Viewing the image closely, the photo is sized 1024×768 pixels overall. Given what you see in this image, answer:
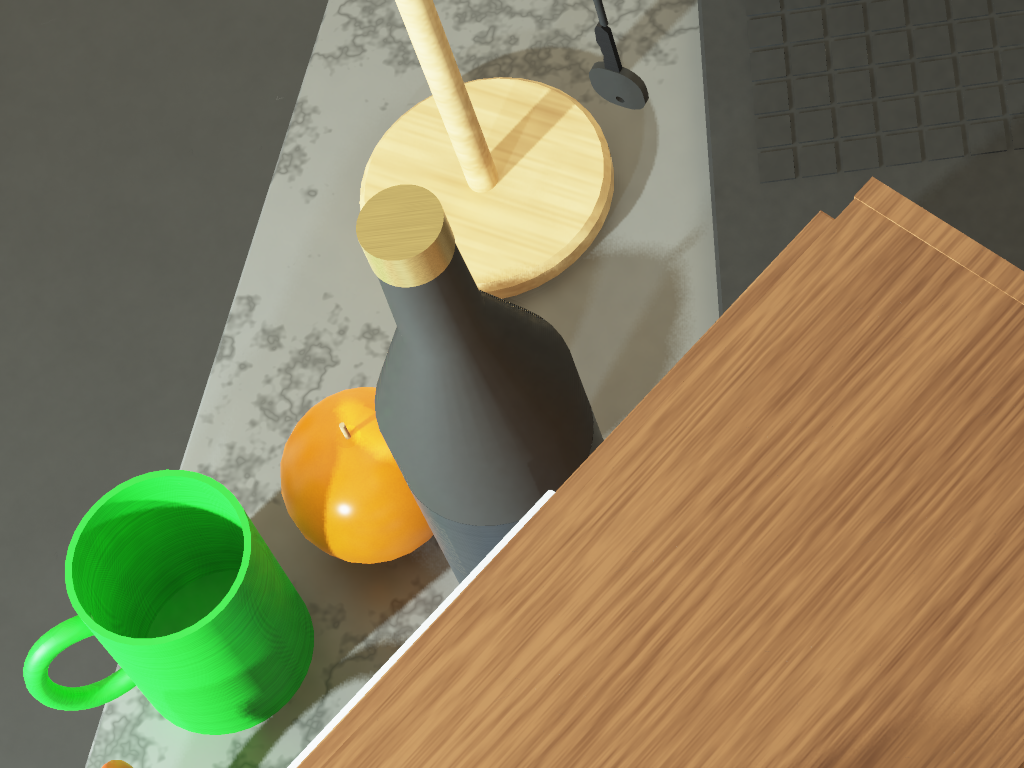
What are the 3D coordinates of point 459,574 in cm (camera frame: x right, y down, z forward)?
(-2.1, 7.6, 105.6)

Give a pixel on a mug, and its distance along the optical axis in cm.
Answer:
(164, 587), 116.6 cm

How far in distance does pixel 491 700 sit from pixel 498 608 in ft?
0.10

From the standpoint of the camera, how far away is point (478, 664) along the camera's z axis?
2.585ft

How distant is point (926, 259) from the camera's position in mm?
824

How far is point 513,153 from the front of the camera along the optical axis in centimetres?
124.2

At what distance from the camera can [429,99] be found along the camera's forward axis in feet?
4.16

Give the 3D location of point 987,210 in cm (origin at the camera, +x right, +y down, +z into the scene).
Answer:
(21.0, -7.7, 117.6)

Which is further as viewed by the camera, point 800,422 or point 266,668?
point 266,668

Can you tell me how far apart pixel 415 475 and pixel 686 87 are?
0.35 meters

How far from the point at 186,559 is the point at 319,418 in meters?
0.09

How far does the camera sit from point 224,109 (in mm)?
2177

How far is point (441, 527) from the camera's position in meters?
1.01

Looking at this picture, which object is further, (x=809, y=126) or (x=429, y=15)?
(x=809, y=126)

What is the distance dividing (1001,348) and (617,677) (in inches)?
6.06

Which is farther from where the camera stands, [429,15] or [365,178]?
[365,178]

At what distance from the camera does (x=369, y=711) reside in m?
0.80

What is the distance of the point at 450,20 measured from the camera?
1306mm
